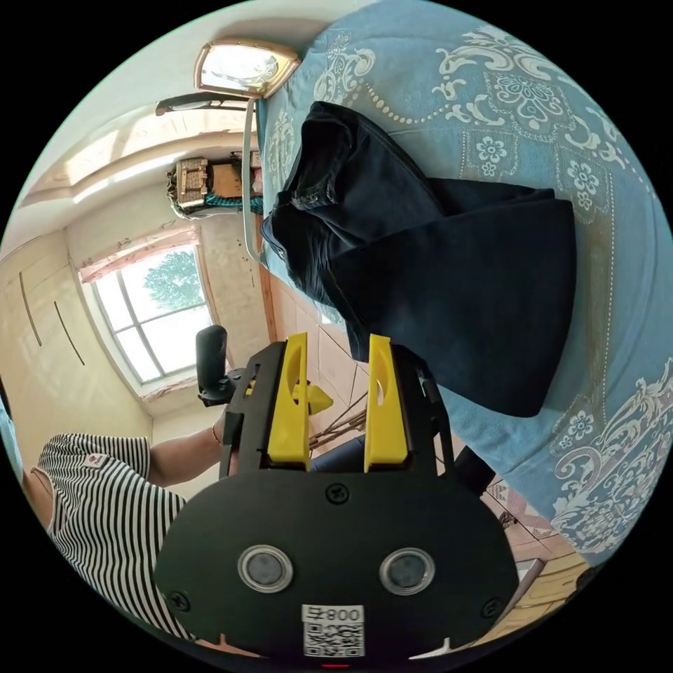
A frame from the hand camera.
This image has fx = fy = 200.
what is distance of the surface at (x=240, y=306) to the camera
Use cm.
396.2 centimeters.
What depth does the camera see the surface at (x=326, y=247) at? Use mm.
540 millimeters.
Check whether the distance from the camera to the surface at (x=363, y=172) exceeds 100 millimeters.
Yes.
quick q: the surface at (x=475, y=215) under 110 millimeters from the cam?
No.
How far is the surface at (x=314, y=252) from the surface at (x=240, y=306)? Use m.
3.981 meters.
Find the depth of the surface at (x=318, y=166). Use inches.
15.4 inches.
